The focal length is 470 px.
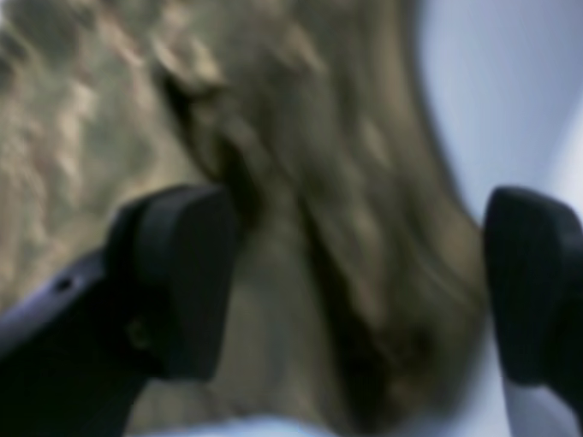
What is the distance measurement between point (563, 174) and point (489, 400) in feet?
0.270

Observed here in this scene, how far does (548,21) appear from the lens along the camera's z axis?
0.546 feet

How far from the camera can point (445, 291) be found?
0.166m

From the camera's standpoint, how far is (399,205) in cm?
18.0

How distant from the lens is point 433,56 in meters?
0.191

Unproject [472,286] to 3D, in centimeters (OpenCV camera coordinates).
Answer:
(6.5, 2.5, 16.1)

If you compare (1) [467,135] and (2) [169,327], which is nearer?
(2) [169,327]

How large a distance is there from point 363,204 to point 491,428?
9.4cm

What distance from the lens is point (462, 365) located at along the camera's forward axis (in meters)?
0.157

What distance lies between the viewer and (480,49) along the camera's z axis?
180 millimetres

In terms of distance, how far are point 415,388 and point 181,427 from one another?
123 mm

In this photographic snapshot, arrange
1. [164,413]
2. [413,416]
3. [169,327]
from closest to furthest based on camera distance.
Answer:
1. [169,327]
2. [413,416]
3. [164,413]

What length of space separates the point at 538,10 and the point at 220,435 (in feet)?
0.727

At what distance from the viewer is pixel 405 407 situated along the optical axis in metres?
0.165

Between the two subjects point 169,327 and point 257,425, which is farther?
point 257,425

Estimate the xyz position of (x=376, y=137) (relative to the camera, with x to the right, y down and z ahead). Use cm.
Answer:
(3.5, -3.3, 19.1)

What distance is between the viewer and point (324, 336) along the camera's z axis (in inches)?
7.15

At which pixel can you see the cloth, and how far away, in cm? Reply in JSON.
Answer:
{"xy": [283, 197], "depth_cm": 20.2}
